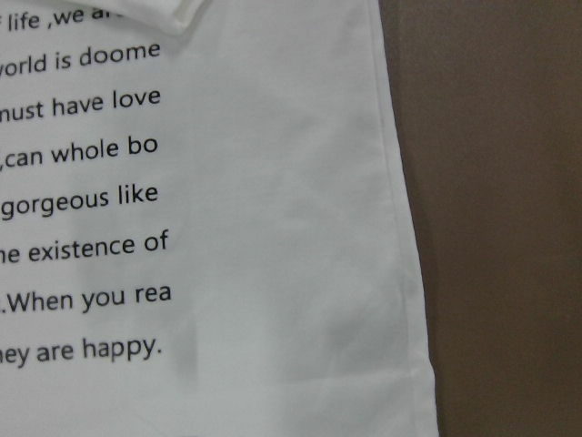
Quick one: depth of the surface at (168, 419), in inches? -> 7.0
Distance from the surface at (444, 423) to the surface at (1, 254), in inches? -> 8.1
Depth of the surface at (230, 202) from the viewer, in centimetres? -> 18.3
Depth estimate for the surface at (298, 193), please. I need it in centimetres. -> 18.1
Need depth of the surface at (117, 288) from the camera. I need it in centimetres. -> 18.5
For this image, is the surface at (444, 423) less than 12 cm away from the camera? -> no
